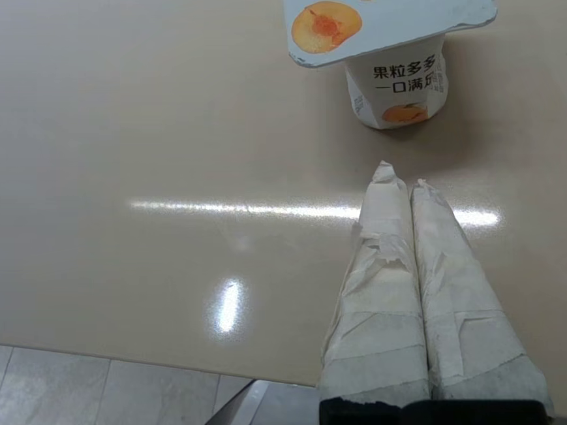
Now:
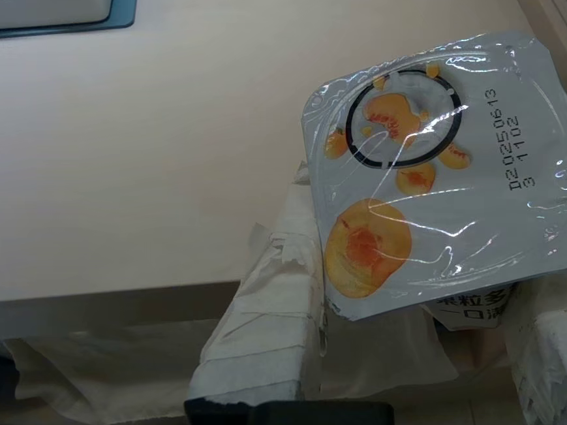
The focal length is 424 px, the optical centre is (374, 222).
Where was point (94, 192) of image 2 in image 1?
[235, 165]
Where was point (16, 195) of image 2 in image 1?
[124, 160]
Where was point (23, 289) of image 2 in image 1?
[133, 342]
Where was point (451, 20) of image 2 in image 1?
out of view
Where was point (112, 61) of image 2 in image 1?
out of view
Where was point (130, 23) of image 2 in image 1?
out of view
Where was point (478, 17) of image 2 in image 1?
out of view
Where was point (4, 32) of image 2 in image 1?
out of view
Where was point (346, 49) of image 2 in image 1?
out of view
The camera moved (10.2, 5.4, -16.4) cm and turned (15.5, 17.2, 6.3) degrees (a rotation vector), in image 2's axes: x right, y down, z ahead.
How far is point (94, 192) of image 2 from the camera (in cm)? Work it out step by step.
In image 1: (235, 165)
Lens distortion: small
Corrected for the turn = (235, 165) rotated by (-15.5, -17.2, -6.3) degrees = (72, 308)
Shift in y = 308 - 192 = 116 px
Pixels from centre = 308 - 222 = 86 px
Depth = (focal length * move down - pixels from centre * move ahead) / shift = (424 * 5.4 - 86 * (-16.4)) / 116 = (2289.6 - (-1410.4)) / 116 = 3700 / 116 = 31.9 cm
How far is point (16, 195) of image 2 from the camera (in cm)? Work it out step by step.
In image 1: (124, 160)
Lens distortion: too large to triangulate
Estimated depth: about 31.5 cm
